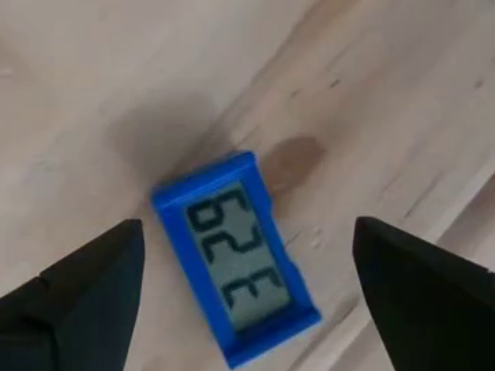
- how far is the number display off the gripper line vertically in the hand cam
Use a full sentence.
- From the hand camera's perspective, the number display is offset from the gripper centerline by 0.9 inches down.
